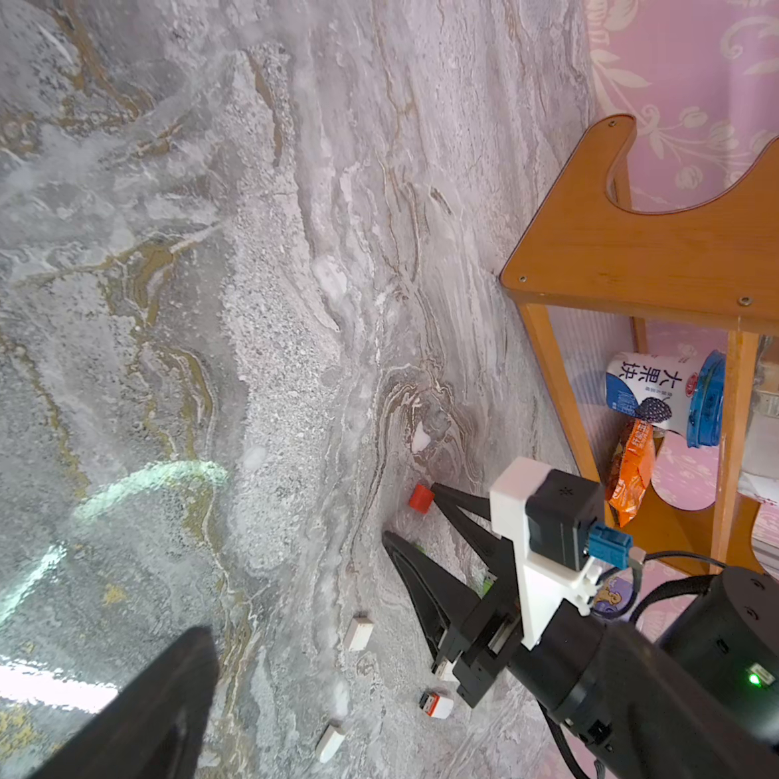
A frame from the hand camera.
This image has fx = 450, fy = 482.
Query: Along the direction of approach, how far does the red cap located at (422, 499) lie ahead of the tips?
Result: 7.7 inches
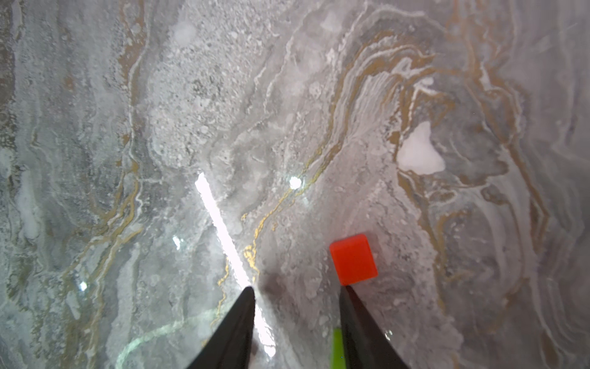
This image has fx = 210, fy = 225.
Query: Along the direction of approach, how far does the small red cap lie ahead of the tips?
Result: 0.3 inches
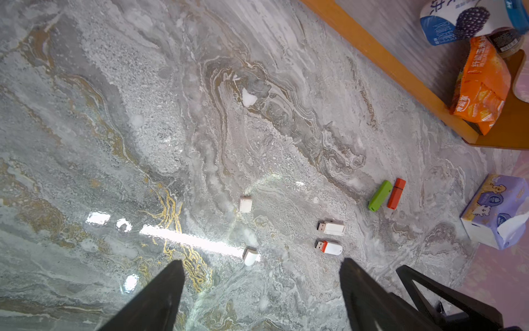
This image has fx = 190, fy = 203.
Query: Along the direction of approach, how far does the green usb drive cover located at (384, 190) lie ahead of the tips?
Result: 8.4 inches
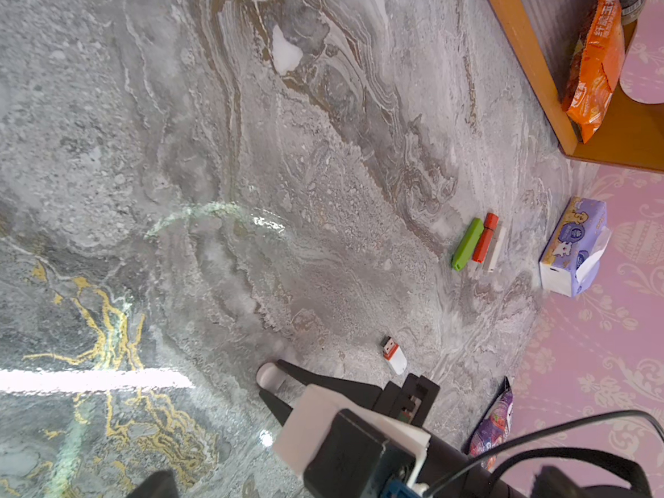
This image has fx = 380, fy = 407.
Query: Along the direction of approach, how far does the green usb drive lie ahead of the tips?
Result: 12.8 inches
